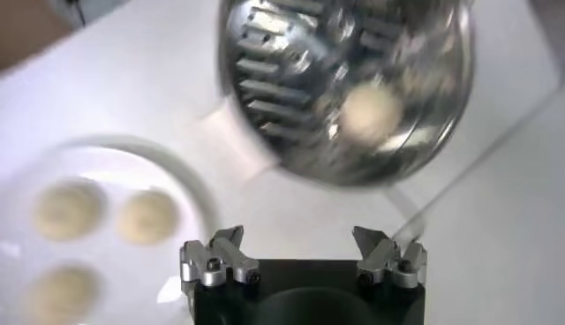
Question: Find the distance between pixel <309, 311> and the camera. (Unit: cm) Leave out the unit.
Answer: 12.4

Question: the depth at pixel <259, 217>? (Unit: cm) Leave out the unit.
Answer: 49.1

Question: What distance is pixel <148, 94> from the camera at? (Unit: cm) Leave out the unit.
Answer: 44.8

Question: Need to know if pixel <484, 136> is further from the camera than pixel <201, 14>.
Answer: Yes.

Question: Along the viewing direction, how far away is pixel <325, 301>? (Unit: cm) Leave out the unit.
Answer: 13.1

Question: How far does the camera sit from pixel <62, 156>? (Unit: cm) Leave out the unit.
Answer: 42.3

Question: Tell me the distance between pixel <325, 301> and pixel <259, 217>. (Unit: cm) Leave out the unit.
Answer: 36.6

